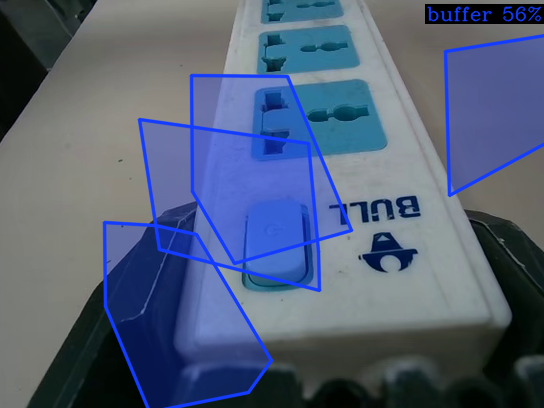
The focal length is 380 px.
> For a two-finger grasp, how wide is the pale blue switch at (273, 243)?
1.0 centimetres.
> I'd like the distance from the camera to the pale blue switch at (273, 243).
6.8 centimetres.
